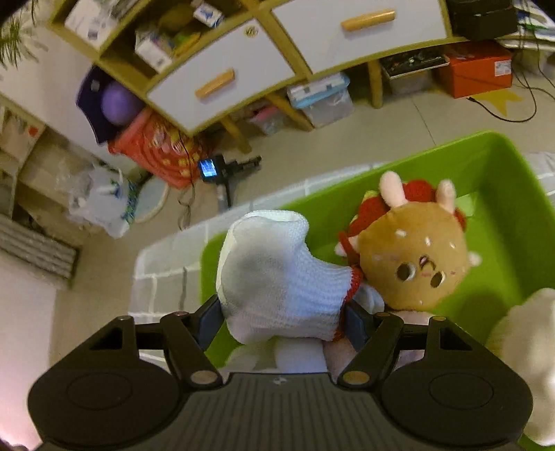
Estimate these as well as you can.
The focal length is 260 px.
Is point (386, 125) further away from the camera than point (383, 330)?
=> Yes
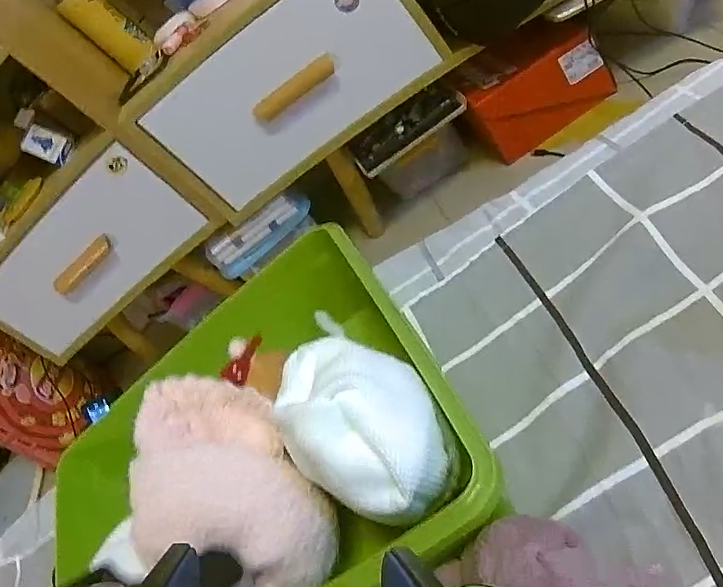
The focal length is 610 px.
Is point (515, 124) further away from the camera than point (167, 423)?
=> Yes
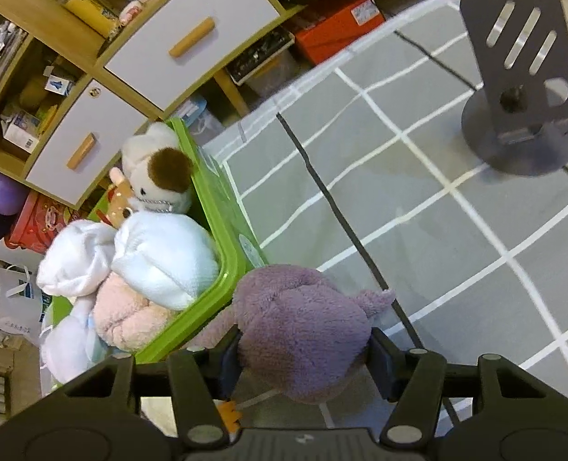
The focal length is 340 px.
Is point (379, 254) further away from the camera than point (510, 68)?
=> Yes
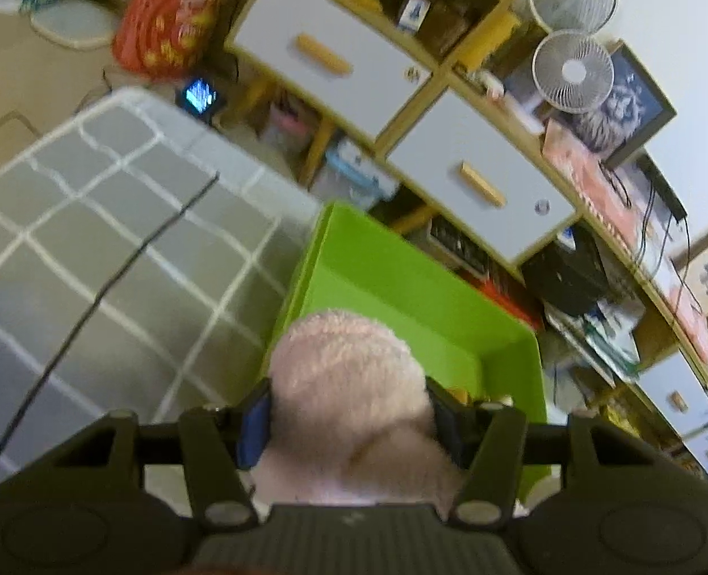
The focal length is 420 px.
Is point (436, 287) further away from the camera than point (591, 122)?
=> No
